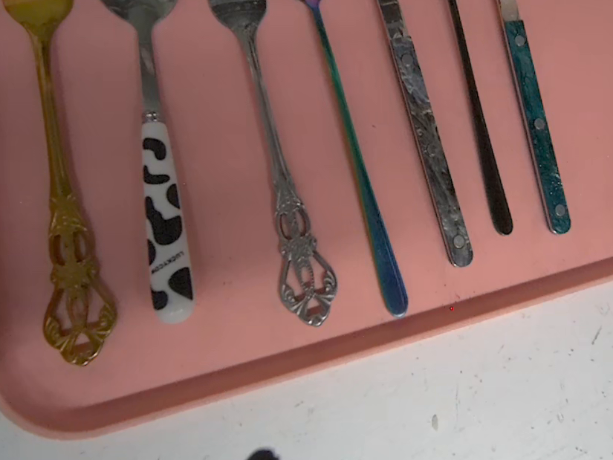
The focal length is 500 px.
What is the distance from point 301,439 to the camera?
240mm

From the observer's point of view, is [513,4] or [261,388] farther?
[513,4]

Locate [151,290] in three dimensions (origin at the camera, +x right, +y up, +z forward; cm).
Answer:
(-5.8, -2.2, 23.3)

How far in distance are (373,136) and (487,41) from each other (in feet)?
0.289

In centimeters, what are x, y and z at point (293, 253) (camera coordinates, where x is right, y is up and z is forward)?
(-0.3, -1.0, 24.7)

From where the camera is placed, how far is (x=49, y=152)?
25.0cm

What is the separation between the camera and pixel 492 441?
9.43 inches

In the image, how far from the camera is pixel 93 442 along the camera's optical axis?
0.789 ft

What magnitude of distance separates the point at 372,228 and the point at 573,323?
0.120 meters

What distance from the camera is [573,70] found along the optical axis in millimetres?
264

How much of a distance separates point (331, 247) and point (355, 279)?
0.019m

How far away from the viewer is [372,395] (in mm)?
242

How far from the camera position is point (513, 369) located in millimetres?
244

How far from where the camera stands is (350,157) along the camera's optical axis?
25.5 cm

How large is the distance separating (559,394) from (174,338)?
18.7cm

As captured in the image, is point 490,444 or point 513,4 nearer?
point 490,444

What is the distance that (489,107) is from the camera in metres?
0.260

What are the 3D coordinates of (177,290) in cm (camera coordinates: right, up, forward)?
(-4.8, -2.2, 23.1)

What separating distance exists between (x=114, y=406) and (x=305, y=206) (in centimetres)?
10.7

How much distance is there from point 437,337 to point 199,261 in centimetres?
11.6
